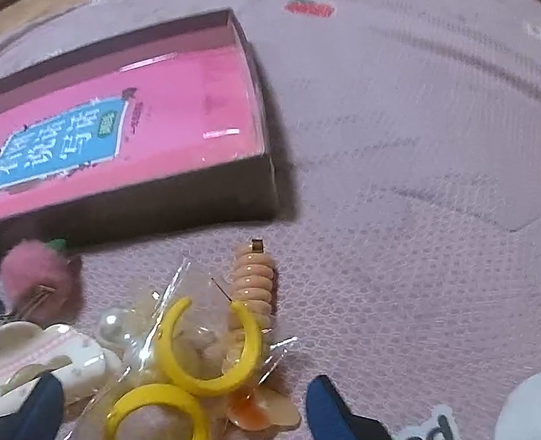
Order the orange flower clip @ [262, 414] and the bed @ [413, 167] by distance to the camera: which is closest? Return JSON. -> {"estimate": "orange flower clip"}
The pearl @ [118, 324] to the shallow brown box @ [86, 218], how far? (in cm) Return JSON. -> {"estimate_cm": 7}
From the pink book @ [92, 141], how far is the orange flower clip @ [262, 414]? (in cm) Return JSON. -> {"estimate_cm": 22}
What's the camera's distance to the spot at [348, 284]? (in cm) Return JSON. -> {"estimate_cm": 17}
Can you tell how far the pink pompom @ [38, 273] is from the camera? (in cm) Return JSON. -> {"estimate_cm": 16}
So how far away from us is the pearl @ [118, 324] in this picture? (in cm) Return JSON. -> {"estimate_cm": 14}
